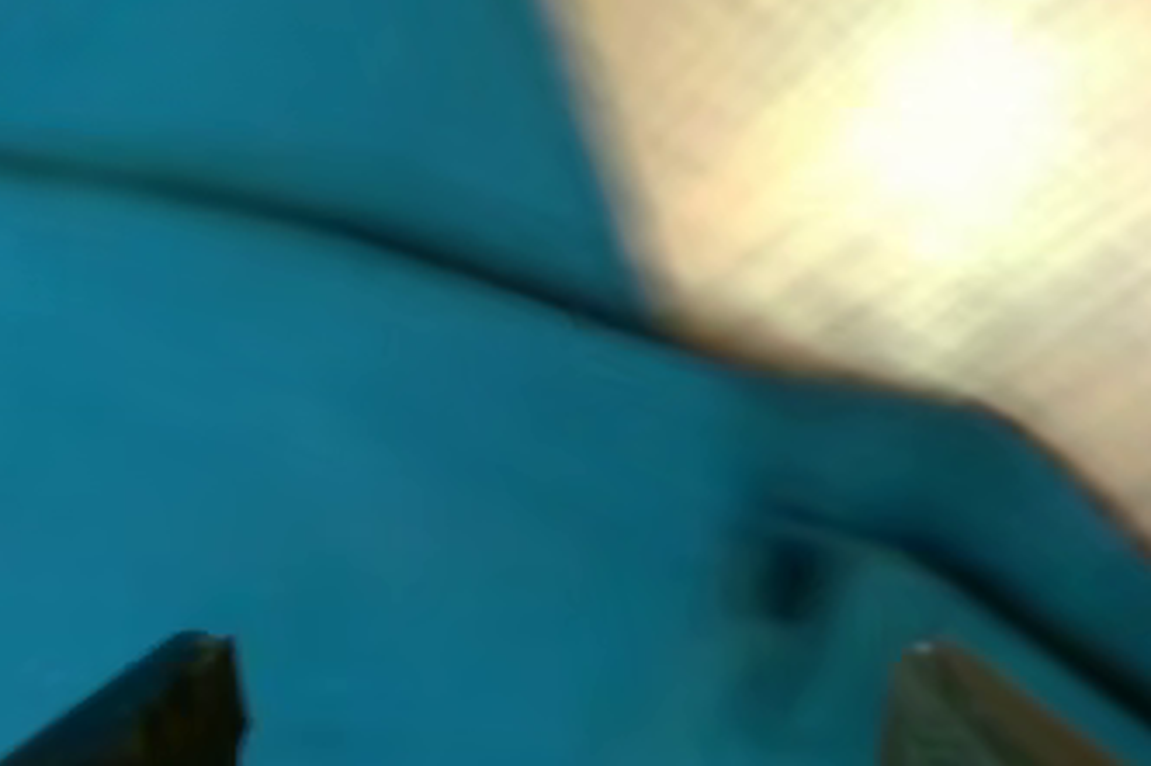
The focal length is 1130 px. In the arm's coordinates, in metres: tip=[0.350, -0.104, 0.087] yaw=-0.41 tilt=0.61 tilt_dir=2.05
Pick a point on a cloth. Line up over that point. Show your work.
Cloth: at (188, 355)
Going straight down, the gripper lands at: (843, 477)
Offset right in the image ≈ -0.149 m
Offset up in the image ≈ 0.008 m
Image right, in the arm's axes = (cos(yaw), sin(yaw)) = (cos(-0.41), sin(-0.41)) = (0.917, -0.399)
Image up, in the arm's axes = (-sin(yaw), cos(yaw)) = (0.399, 0.917)
Move = offset right × image right + offset up × image up = -0.149 × (0.917, -0.399) + 0.008 × (0.399, 0.917) = (-0.133, 0.067) m
Target = tip + move = (0.350, -0.104) + (-0.133, 0.067) = (0.217, -0.037) m
Length of the move = √((-0.133)² + 0.067²) = 0.149 m
Lined up to begin with (within 0.02 m)? 0.149 ≥ 0.02, so no
